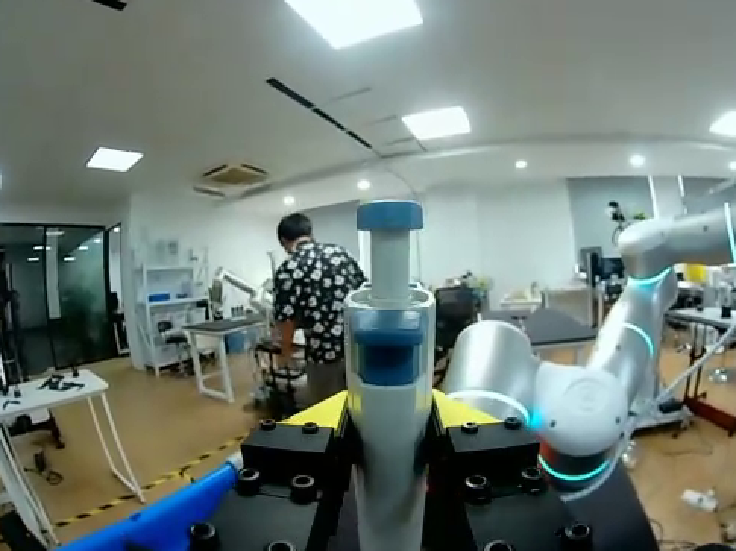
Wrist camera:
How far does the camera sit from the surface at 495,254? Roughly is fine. 4.9 m
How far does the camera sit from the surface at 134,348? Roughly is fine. 3.8 m
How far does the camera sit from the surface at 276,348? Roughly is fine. 2.0 m
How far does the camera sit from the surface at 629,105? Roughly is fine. 2.0 m
